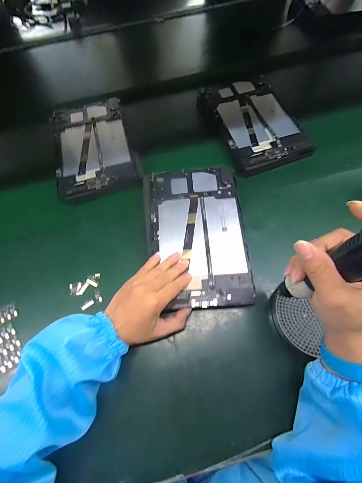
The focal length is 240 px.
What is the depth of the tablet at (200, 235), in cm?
39.0
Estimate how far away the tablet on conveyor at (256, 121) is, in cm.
50.8
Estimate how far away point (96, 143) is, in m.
0.491
